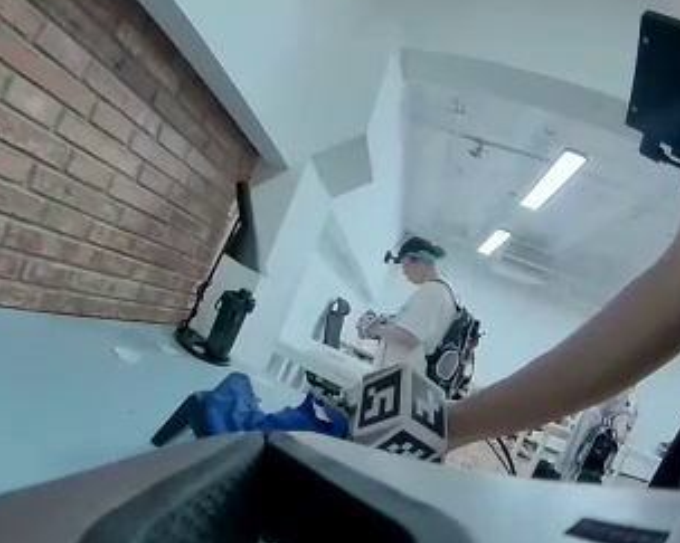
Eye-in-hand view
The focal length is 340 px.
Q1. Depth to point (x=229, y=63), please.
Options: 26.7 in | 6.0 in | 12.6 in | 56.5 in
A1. 26.7 in

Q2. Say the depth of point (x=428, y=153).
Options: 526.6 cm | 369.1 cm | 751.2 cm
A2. 369.1 cm

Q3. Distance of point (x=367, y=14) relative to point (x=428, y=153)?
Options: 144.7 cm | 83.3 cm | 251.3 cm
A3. 251.3 cm

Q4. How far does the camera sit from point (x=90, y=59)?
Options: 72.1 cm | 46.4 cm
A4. 46.4 cm

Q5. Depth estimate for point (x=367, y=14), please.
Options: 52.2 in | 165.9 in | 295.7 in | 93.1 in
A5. 52.2 in

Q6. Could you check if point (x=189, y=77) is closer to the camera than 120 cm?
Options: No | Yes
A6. Yes

